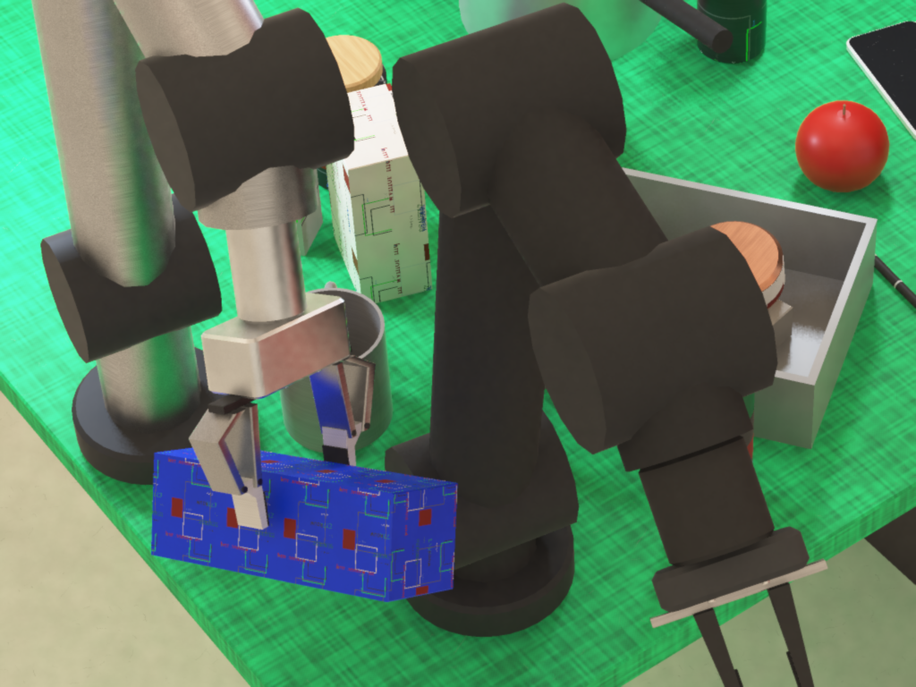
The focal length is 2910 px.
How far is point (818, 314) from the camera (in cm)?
245.6
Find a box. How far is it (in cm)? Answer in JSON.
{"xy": [379, 204], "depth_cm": 241.9}
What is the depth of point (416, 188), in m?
2.418
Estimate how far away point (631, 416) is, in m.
1.701
